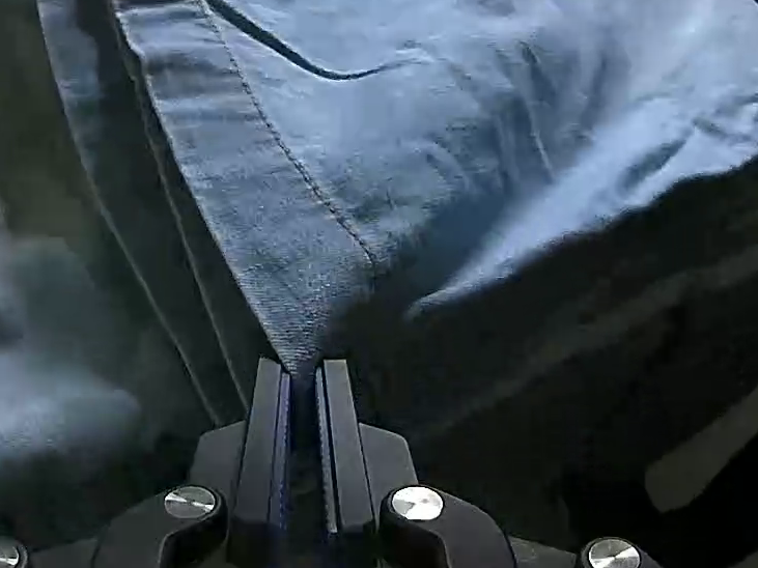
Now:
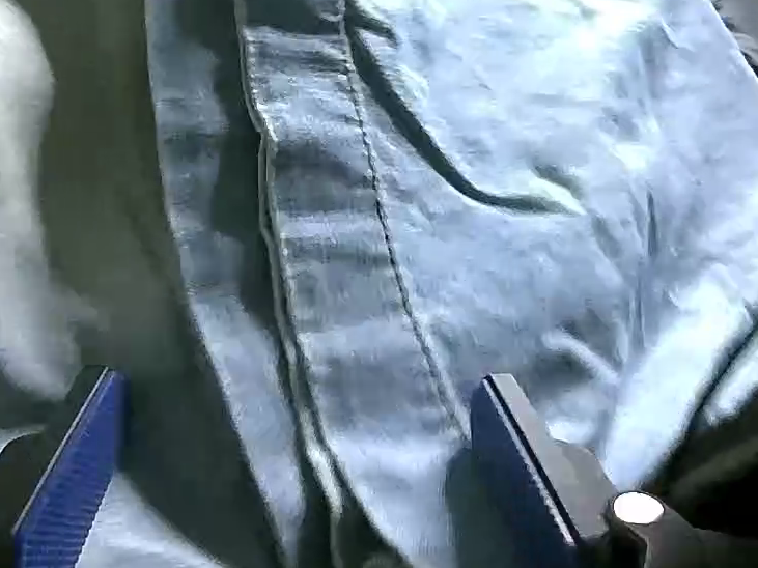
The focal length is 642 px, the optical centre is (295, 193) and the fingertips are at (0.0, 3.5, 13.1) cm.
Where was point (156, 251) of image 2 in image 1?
[76, 187]
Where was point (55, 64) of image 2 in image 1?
out of view
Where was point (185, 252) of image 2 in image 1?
[94, 179]
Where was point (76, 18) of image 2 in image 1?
[9, 65]
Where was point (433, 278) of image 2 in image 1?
[304, 128]
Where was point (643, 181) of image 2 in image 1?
[514, 40]
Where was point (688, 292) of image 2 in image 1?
[613, 130]
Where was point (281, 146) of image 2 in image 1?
[154, 61]
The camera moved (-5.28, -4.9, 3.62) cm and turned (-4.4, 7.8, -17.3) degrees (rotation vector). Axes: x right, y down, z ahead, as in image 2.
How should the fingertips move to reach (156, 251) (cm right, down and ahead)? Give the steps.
Same point in image 1: (76, 187)
Lens distortion: small
Without the rotation = (76, 187) rotated by (4.4, -7.8, 17.3) degrees = (-7, 53)
Disparity in y = 53 - 251 = -198 px
Pixels from centre = 53 - 193 = -140 px
Depth = (focal length × move down - pixels from centre × move ahead) / disparity = (642 × (-4.9) - (-140) × 3.62) / (-198) = (-3145.8 - (-506.8)) / (-198) = -2639 / (-198) = 13.3 cm
Right of the camera = (x - centre x) × depth / focal length = (156 - 295) × 13.3 / 642 = -2.9 cm
Down from the camera = (y - centre y) × depth / focal length = (251 - 193) × 13.3 / 642 = 1.2 cm
From the fingertips = (right, down, depth) - fingertips = (-2.9, 1.2, 13.3) - (0.0, 3.5, 13.1) = (-2.9, -2.3, 0.2) cm
Between the fingers? no
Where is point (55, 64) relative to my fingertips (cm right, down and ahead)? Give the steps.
Same point in image 1: out of view, so can't triangulate
Estimated depth ≈ 13.5 cm
Right of the camera ≈ -5.4 cm
Down from the camera ≈ -2.9 cm
From the fingertips = (right, down, depth) - fingertips = (-5.4, -2.9, 13.5) - (0.0, 3.5, 13.1) = (-5.4, -6.4, 0.4) cm
Between the fingers? no
